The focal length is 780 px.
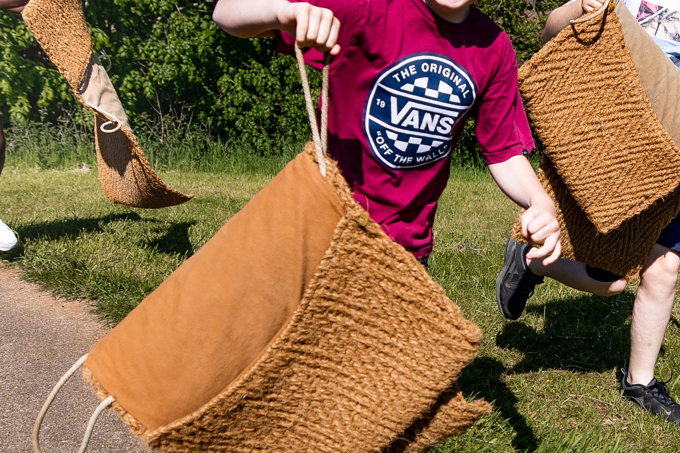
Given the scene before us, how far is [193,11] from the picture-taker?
904 centimetres

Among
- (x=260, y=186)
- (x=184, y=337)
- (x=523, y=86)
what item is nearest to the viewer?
(x=184, y=337)

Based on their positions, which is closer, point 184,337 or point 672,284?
point 184,337

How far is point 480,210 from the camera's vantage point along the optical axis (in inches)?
286

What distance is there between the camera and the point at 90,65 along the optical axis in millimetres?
3885

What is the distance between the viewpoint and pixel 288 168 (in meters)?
1.74

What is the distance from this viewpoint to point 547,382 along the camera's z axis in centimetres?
349

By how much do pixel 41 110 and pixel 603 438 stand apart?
7883 millimetres

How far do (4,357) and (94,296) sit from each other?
28.0 inches

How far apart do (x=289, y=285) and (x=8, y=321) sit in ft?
8.55

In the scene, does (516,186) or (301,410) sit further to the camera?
(516,186)

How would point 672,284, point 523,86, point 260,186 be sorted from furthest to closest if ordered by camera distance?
point 260,186 → point 672,284 → point 523,86

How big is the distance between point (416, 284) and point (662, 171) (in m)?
1.58

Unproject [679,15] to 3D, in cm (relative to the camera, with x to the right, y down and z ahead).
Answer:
(137, -85, 307)

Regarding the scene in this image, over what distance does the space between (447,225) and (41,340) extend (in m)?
3.68

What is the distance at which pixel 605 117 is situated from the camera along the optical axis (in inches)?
110

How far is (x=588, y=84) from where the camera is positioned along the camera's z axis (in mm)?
2754

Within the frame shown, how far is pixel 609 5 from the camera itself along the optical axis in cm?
267

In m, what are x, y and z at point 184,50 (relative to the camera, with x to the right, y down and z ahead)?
(-1.77, -2.01, 8.76)

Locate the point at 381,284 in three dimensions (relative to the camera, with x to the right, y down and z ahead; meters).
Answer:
(0.09, 0.13, 1.74)

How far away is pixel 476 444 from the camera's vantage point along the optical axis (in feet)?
9.27

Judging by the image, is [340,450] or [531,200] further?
[531,200]

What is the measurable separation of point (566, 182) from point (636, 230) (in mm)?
447
